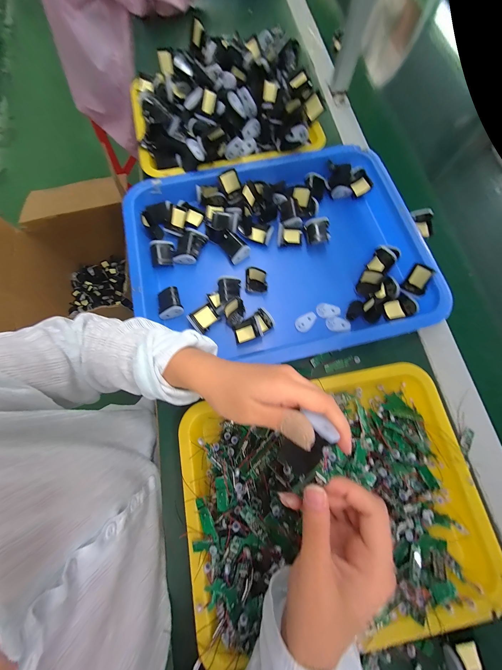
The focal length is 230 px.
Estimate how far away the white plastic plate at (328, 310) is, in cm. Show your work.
Edge pixels: (315, 308), (340, 314)
Actual span ≈ 3.9 cm
Apparent span = sqrt((340 - 315)^2 + (314 - 308)^2) = 26 px
Distance from the camera = focal length * actual span / apparent span = 230 * 3.9 / 26 = 34.5 cm
